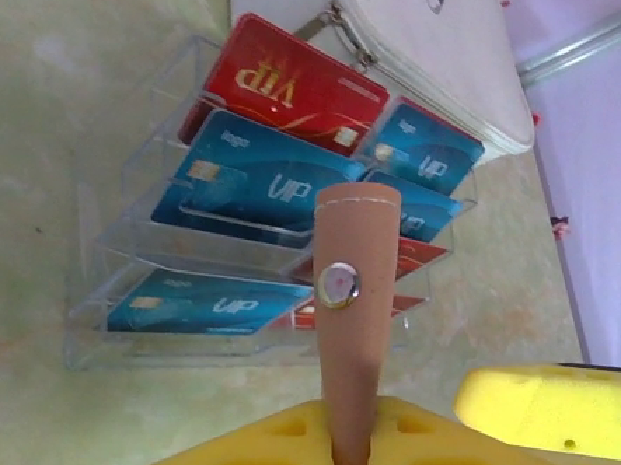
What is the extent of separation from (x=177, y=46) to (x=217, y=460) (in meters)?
0.295

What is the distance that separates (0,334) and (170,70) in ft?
0.551

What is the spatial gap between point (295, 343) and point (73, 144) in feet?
0.516

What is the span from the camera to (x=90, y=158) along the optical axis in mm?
263

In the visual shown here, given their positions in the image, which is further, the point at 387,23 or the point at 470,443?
the point at 387,23

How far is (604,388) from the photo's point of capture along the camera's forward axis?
14.7 centimetres

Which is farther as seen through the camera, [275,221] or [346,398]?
[275,221]

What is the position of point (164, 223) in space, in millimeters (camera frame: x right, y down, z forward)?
(-58, -4, 223)

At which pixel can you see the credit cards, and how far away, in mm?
(268, 181), 234 mm

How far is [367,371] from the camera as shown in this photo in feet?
0.252

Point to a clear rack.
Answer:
[93, 293]

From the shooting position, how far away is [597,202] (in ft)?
2.391

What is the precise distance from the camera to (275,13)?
0.324 m

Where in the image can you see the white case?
(401, 13)

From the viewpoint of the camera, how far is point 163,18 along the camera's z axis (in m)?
0.323

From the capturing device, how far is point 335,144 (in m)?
0.255

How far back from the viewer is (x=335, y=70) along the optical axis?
9.01 inches

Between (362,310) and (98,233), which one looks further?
(98,233)

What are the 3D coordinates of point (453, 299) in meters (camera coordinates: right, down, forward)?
(0.123, 0.057, 0.467)
